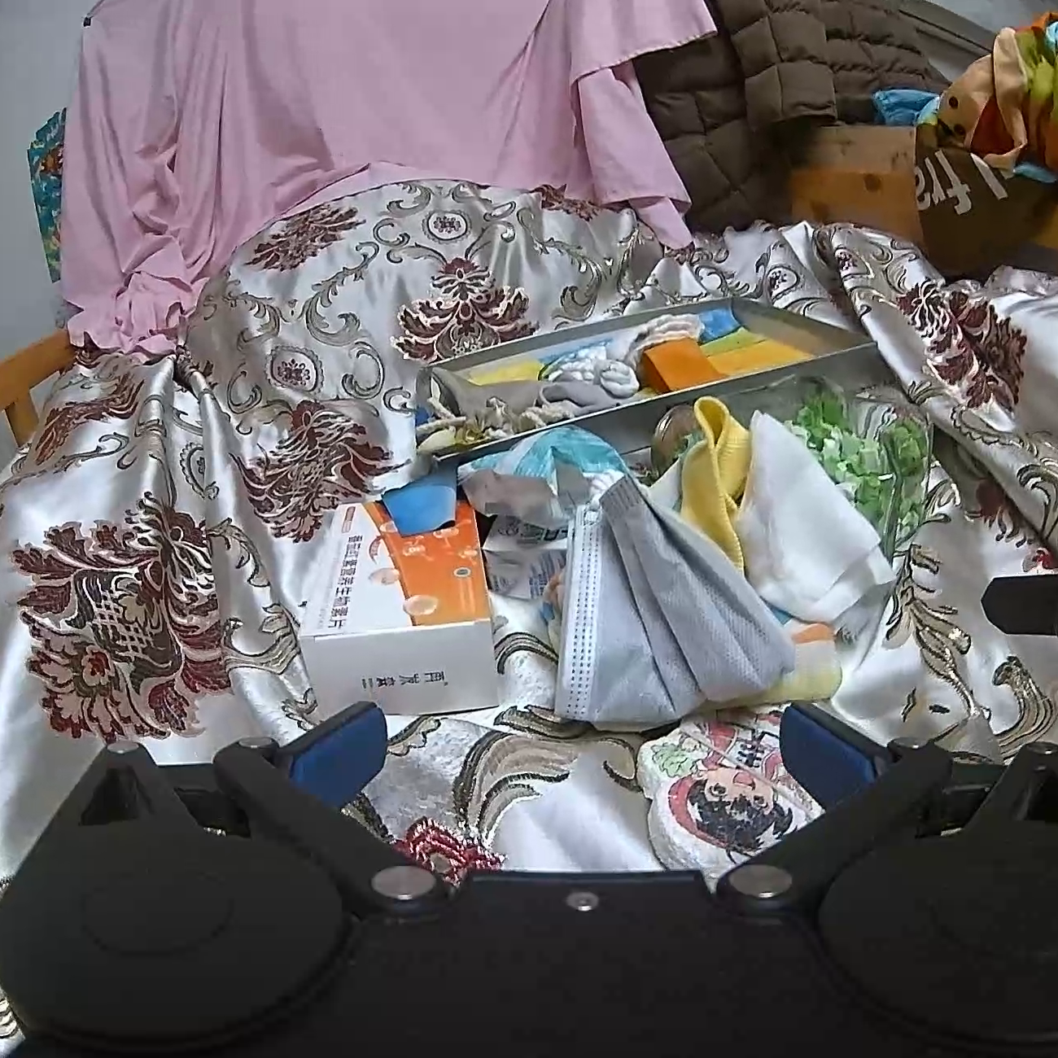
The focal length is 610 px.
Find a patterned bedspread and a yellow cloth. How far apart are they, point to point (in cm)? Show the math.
Patterned bedspread: pixel (170, 505), depth ≈ 33.3 cm
Yellow cloth: pixel (719, 473), depth ≈ 24.3 cm
Difference in the image plane ≈ 32.8 cm
Depth difference = 33.3 - 24.3 = 9.0 cm
Straight-line distance = sqrt(difference in the image plane^2 + depth difference^2) = sqrt(32.8^2 + 9.0^2) = 34.0 cm
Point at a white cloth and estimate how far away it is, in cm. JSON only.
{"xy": [805, 522], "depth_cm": 26.3}
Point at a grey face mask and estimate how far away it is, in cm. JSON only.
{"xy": [658, 619], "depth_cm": 21.1}
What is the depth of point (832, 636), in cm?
25.6
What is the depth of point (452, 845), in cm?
16.2
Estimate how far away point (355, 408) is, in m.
0.53
